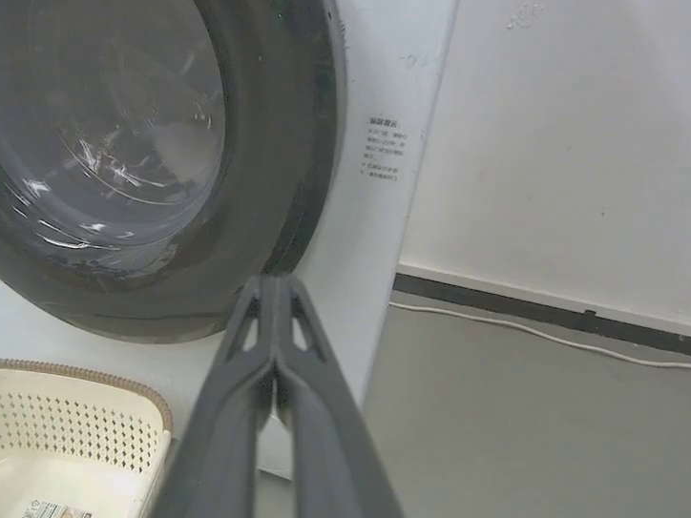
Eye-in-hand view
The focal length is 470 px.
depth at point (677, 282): 946 mm
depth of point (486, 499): 666 mm
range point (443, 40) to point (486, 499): 595 mm
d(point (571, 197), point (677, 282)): 257 mm
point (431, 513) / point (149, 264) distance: 491 mm
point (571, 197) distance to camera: 904 mm
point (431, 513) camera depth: 633 mm
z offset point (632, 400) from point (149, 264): 452 mm
